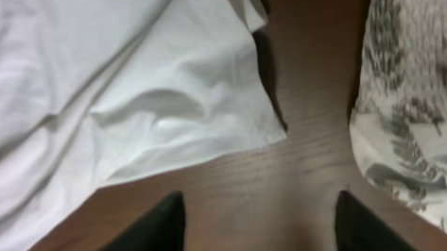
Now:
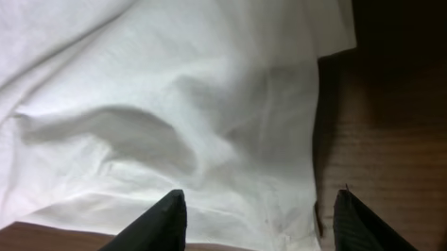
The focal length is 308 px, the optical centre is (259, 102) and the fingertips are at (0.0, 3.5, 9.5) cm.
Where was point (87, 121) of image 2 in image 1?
[134, 104]
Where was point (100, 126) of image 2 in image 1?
[143, 104]
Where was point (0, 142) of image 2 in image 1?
[83, 134]
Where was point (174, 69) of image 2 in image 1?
[176, 60]
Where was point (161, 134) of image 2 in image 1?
[179, 100]
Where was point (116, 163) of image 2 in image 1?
[160, 122]
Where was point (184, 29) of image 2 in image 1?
[177, 37]
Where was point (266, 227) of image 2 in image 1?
[253, 130]
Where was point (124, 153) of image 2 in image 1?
[163, 114]
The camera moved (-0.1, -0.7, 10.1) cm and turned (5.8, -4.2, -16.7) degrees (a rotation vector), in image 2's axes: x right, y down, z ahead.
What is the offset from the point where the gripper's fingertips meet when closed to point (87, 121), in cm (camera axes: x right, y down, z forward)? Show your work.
Same point in image 1: (134, 104)
Lens distortion: small
With the camera's turn undone = (134, 104) rotated by (-5.8, 4.2, 16.7) degrees = (159, 102)
Disparity in x = 159 - 87 = 72 px
Pixels from centre = 159 - 259 = -100 px
Depth = (focal length * move right - pixels from centre * move ahead) / disparity = (308 * (-0.1) - (-100) * 10.1) / 72 = (-30.8 - (-1010)) / 72 = 979.2 / 72 = 13.6 cm
Right of the camera = (x - centre x) * depth / focal length = (87 - 259) * 13.6 / 308 = -7.6 cm
Down from the camera = (y - centre y) * depth / focal length = (121 - 102) * 13.6 / 308 = 0.8 cm
Offset = (right, down, depth) - fingertips = (-7.6, 0.8, 13.6) - (0.0, 3.5, 9.5) = (-7.6, -2.7, 4.1) cm
Would closing now pinch that exact spot? no
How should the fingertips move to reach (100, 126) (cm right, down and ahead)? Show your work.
Same point in image 1: (143, 104)
Lens distortion: small
With the camera's turn undone = (143, 104) rotated by (-5.8, 4.2, 16.7) degrees = (168, 105)
Disparity in x = 168 - 100 = 68 px
Pixels from centre = 168 - 259 = -91 px
Depth = (focal length * move right - pixels from centre * move ahead) / disparity = (308 * (-0.1) - (-91) * 10.1) / 68 = (-30.8 - (-919.1)) / 68 = 888.3 / 68 = 13.1 cm
Right of the camera = (x - centre x) * depth / focal length = (100 - 259) * 13.1 / 308 = -6.8 cm
Down from the camera = (y - centre y) * depth / focal length = (126 - 102) * 13.1 / 308 = 1.0 cm
Offset = (right, down, depth) - fingertips = (-6.8, 1.0, 13.1) - (0.0, 3.5, 9.5) = (-6.8, -2.5, 3.6) cm
Would closing now pinch that exact spot? no
